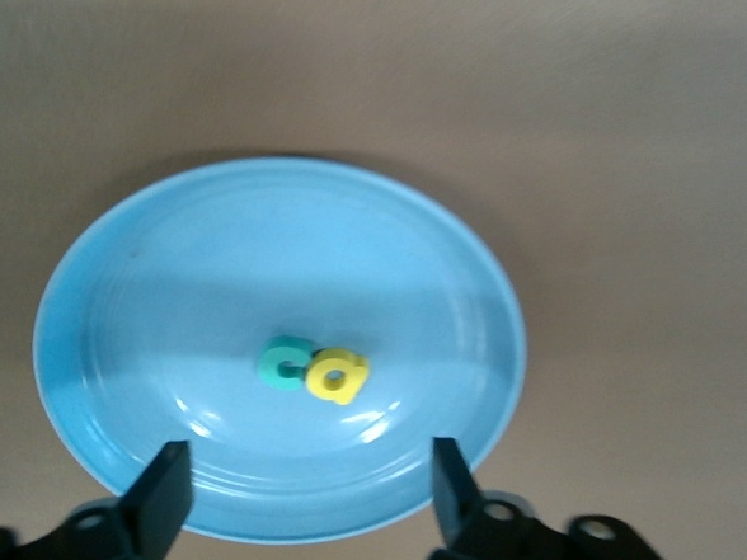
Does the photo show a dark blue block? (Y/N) N
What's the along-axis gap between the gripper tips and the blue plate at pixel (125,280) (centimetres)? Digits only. 3
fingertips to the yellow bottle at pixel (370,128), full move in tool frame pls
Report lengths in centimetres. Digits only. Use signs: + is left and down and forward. yellow bottle not found
